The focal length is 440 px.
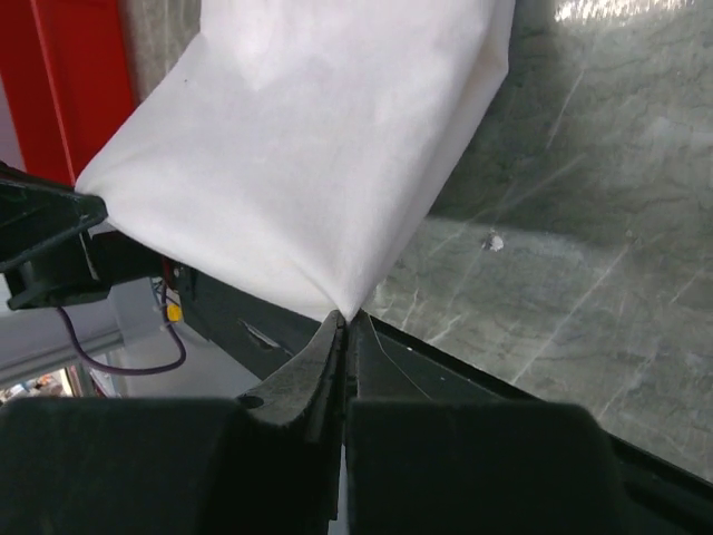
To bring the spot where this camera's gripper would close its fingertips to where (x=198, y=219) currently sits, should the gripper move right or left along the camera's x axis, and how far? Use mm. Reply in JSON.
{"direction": "left", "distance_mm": 83}

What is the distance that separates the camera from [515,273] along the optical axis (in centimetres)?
20.8

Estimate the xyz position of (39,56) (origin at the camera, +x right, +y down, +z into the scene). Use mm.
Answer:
(-466, -299, 619)

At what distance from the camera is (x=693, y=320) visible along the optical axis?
16.1cm

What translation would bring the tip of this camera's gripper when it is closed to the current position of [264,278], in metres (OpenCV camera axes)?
(-0.039, -0.013, 0.045)

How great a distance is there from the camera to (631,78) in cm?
15.4

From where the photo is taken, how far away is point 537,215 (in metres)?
0.192

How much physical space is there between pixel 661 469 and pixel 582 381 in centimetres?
4.6

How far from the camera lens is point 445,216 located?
227mm

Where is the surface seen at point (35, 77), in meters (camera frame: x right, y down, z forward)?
(-0.474, -0.270, 0.622)

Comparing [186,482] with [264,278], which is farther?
[264,278]

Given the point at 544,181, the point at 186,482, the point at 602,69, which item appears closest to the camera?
the point at 186,482

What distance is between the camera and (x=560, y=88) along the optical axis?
0.171 meters

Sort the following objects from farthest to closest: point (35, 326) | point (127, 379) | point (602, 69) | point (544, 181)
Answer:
1. point (127, 379)
2. point (35, 326)
3. point (544, 181)
4. point (602, 69)

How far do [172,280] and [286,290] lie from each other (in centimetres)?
37.3

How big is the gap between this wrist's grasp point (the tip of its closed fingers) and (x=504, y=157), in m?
0.106

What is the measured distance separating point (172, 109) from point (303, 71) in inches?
4.14

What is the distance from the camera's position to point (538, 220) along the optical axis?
19.2 centimetres

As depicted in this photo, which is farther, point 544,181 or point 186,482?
point 544,181

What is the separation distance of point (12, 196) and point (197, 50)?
0.507ft

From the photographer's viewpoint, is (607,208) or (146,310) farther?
(146,310)

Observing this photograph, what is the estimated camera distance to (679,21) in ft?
0.462

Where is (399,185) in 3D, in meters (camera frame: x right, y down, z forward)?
(0.013, -0.031, 0.170)

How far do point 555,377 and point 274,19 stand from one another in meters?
0.248

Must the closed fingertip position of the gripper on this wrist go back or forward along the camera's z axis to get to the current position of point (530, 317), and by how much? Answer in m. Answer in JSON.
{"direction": "forward", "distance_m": 0.059}

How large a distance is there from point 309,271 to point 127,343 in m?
0.747

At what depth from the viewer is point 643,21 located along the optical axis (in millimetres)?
147
